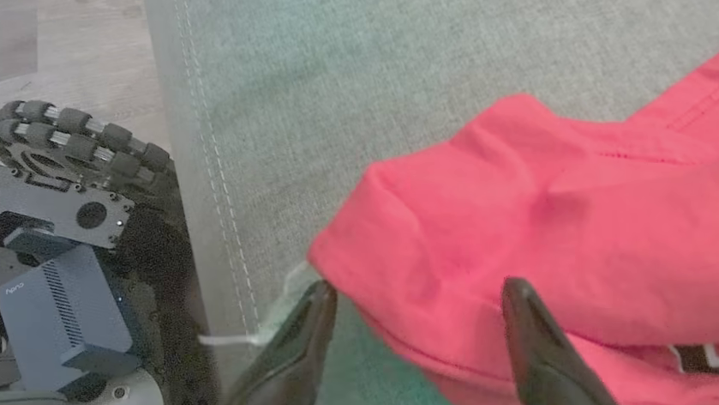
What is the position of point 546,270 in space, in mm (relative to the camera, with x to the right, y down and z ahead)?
(53, 19, 114)

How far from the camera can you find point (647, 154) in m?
0.153

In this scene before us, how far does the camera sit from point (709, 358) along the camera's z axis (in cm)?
11.9

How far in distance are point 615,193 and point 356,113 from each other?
10.9 cm

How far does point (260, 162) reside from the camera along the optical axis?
0.614 feet

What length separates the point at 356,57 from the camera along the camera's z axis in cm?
20.0

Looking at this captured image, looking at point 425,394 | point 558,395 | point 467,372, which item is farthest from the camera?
point 425,394

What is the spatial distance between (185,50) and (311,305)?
0.560 feet

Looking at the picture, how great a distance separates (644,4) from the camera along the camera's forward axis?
194 millimetres

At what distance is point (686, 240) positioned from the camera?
0.100m

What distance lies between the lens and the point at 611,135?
15.9 centimetres

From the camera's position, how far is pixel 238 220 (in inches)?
7.03

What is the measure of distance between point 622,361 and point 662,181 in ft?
0.179

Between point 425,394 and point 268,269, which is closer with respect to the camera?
point 425,394

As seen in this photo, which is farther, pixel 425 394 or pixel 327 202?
pixel 327 202

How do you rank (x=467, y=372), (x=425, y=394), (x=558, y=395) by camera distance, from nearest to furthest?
(x=558, y=395) < (x=467, y=372) < (x=425, y=394)

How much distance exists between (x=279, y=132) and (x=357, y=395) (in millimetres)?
113

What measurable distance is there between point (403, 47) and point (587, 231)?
0.122 m

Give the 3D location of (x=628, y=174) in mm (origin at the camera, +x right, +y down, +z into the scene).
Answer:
(97, -11, 145)

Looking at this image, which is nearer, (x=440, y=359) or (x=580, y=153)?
(x=440, y=359)

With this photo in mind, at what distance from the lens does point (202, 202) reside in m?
0.186

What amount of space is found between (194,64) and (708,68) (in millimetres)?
229

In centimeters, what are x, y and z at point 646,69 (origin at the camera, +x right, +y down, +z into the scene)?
(12.5, -5.9, 17.7)
